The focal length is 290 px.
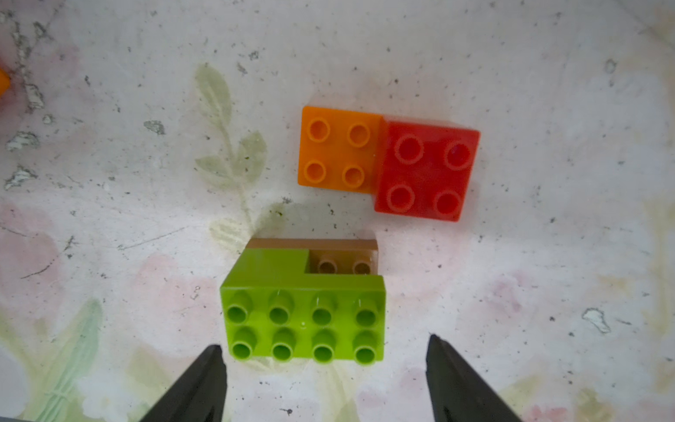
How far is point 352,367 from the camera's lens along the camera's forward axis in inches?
6.86

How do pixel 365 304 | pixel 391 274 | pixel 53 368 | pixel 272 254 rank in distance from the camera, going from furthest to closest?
pixel 53 368
pixel 391 274
pixel 272 254
pixel 365 304

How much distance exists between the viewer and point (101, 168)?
137 mm

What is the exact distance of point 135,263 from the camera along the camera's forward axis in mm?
155

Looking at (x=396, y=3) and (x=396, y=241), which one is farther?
(x=396, y=241)

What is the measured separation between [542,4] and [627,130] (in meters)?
0.06

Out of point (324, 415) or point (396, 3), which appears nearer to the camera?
point (396, 3)

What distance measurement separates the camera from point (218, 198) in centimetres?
14.1

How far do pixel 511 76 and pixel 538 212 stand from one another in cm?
5.9

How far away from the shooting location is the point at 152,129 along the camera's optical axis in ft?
0.42

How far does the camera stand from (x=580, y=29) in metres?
0.11

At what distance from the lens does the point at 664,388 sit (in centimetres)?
17.1

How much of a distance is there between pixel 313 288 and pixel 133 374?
155 mm

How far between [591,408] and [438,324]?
4.06 inches

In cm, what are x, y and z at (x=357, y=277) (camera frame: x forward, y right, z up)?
(11.6, 0.7, -2.4)

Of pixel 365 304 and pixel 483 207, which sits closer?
pixel 365 304

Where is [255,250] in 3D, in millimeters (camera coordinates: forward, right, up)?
(132, -38, -17)

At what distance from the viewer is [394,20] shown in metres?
0.11

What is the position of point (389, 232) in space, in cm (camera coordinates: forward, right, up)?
(14.4, 2.5, -0.9)

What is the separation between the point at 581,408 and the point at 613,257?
3.56 inches

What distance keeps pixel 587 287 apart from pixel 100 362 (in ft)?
0.91

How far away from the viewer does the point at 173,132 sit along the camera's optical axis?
130 mm

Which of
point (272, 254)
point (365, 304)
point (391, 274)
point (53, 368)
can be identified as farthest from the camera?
point (53, 368)
